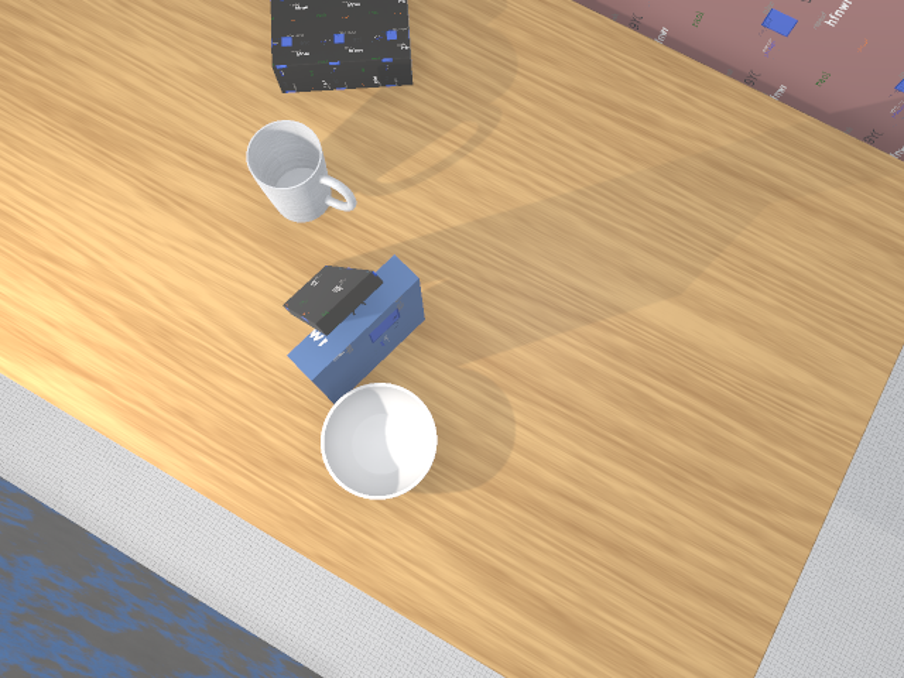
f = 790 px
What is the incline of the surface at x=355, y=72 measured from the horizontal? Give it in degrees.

90°

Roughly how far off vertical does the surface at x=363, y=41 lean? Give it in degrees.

90°

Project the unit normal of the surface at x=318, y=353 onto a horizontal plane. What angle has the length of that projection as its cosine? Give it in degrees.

90°

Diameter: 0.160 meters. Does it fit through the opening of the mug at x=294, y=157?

Nope

